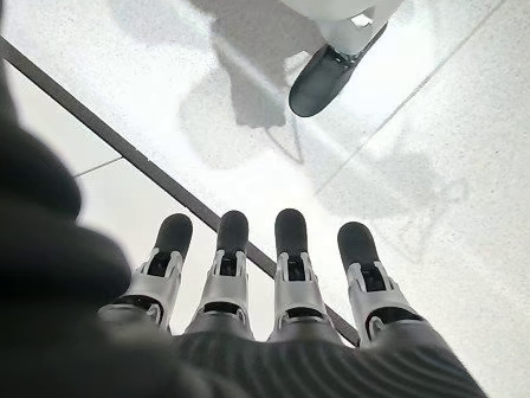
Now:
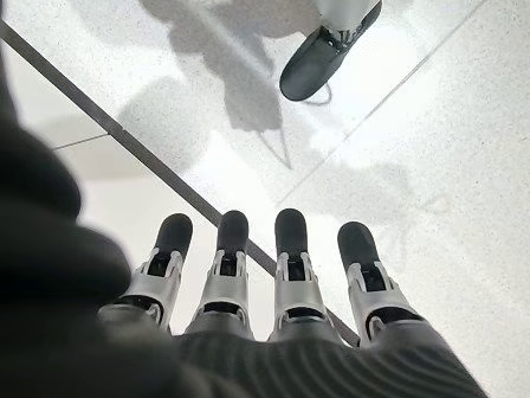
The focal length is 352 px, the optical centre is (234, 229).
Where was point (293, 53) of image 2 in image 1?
[300, 72]
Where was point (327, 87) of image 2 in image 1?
[335, 102]
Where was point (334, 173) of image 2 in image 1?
[346, 186]
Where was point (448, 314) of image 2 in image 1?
[467, 324]
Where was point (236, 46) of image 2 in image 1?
[244, 66]
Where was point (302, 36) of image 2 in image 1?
[308, 55]
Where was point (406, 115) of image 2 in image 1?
[417, 126]
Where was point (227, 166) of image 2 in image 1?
[239, 182]
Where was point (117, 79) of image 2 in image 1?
[129, 102]
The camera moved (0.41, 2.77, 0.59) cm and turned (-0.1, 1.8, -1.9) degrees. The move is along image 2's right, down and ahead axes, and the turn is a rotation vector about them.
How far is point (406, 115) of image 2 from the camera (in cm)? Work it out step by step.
In image 1: (417, 126)
Lens distortion: small
Corrected for the turn = (417, 126) rotated by (0.1, -1.8, 1.9) degrees = (407, 133)
Shift in y = 133 - 115 = 18 px
Pixels from centre = 133 - 229 = -96 px
Depth = (focal length * move down - pixels from centre * move ahead) / shift = (352 * 2.77 - (-96) * 0.59) / 18 = (975.04 - (-56.64)) / 18 = 1031.68 / 18 = 57.3 cm
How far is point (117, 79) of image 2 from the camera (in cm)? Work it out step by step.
In image 1: (129, 102)
Lens distortion: small
Corrected for the turn = (129, 102) rotated by (0.1, -1.8, 1.9) degrees = (121, 96)
Shift in y = 96 - 79 = 17 px
Pixels from centre = 96 - 229 = -133 px
Depth = (focal length * move down - pixels from centre * move ahead) / shift = (352 * 2.77 - (-133) * 0.59) / 17 = (975.04 - (-78.47)) / 17 = 1053.51 / 17 = 62.0 cm
